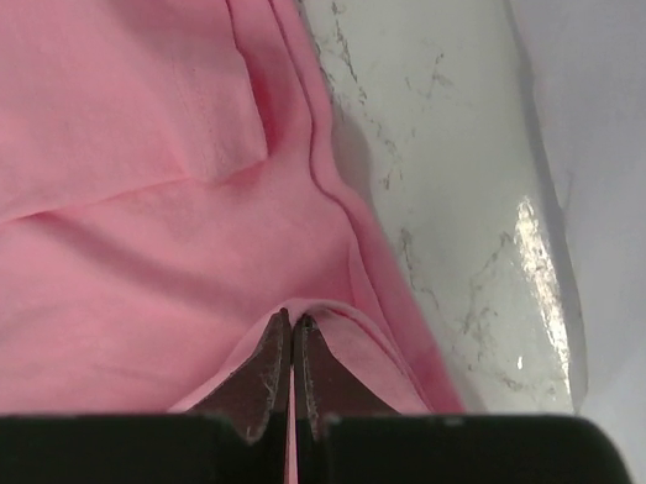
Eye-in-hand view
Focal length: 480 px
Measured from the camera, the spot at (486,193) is 15.3 centimetres away.
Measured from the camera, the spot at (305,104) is 16.1 centimetres away.
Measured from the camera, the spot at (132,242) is 19.3 centimetres away.
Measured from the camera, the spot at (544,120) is 13.0 centimetres away.
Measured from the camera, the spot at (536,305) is 15.5 centimetres away.
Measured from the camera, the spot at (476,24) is 14.5 centimetres away.
